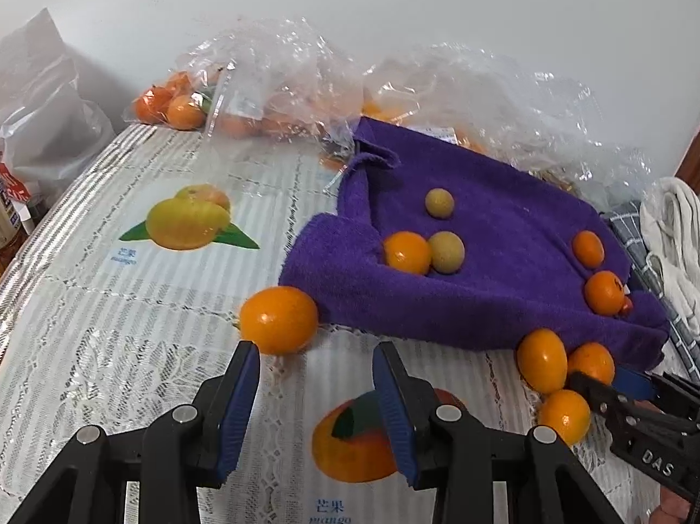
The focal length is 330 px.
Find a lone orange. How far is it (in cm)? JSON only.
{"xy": [279, 319], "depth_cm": 14.2}
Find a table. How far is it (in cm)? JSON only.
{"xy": [77, 350], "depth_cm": 12.9}
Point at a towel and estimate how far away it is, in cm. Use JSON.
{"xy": [484, 258], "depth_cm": 23.5}
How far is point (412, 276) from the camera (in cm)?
15.6
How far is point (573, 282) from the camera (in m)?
0.24
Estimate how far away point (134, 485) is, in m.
0.09
